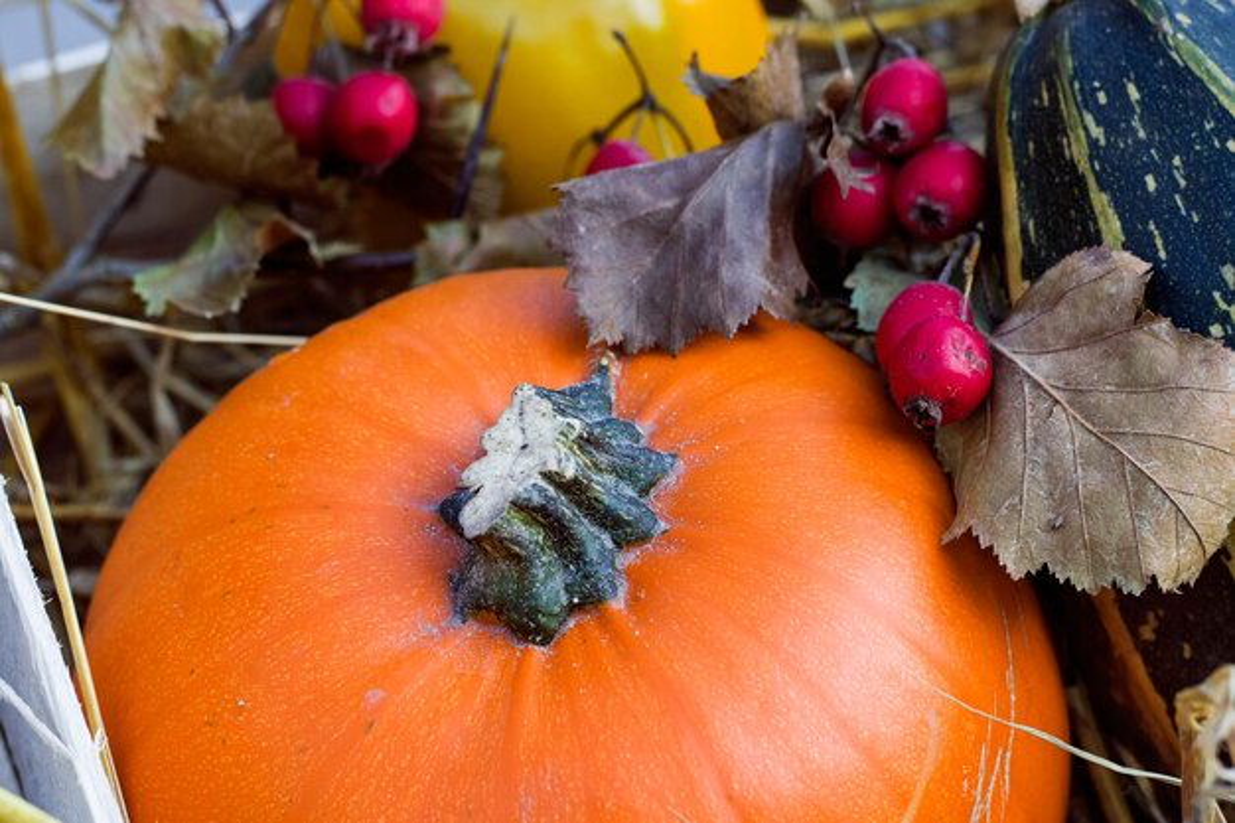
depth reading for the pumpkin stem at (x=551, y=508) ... 0.33 m.
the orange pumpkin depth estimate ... 0.32 m.
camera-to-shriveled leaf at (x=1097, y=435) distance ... 0.35 m.
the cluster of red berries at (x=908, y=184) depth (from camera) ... 0.39 m.
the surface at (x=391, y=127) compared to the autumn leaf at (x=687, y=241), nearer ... The autumn leaf at (x=687, y=241).
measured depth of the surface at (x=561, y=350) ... 0.37 m.
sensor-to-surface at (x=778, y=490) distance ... 0.34 m.
